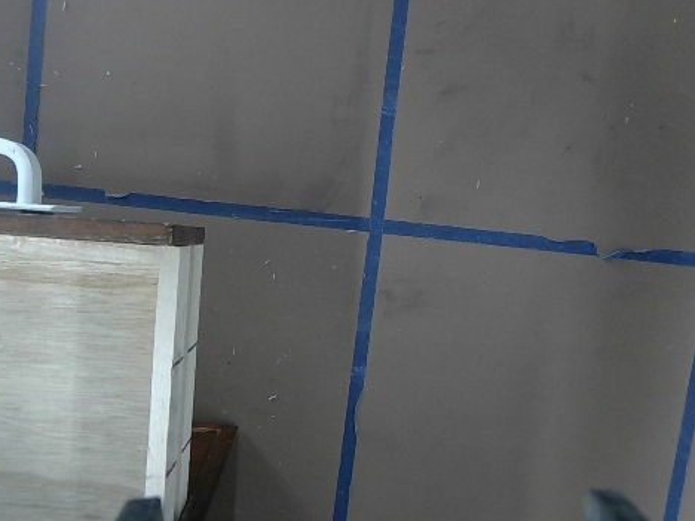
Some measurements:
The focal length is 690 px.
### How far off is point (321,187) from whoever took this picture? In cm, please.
47.5

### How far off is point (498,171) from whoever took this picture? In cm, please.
47.7

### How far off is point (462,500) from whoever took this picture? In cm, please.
50.3

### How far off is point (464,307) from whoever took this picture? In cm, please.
48.7

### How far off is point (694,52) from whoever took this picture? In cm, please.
47.0

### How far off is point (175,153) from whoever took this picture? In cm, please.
47.0

